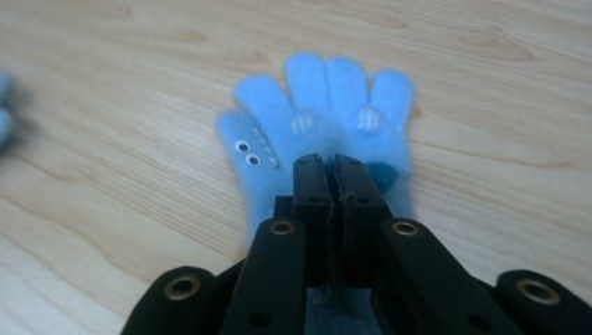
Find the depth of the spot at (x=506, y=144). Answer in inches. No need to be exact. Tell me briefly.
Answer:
The z-distance from the camera to the spot at (x=506, y=144) is 5 inches.
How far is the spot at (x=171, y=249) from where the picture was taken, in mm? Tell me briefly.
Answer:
From the lens, the spot at (x=171, y=249) is about 109 millimetres away.
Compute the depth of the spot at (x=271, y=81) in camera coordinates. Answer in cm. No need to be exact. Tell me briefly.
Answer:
The estimated depth of the spot at (x=271, y=81) from the camera is 13 centimetres.
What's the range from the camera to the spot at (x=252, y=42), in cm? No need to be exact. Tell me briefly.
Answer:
The depth of the spot at (x=252, y=42) is 16 centimetres.
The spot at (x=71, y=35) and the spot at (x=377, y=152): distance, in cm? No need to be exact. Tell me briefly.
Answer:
The 3D distance between the spot at (x=71, y=35) and the spot at (x=377, y=152) comes to 17 centimetres.
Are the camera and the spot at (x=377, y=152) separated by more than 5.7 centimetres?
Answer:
yes
